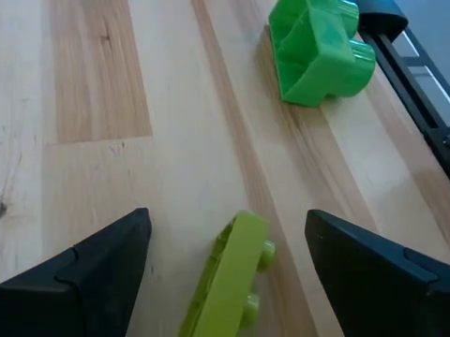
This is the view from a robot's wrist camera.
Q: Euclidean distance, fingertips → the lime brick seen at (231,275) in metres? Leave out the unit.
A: 0.025
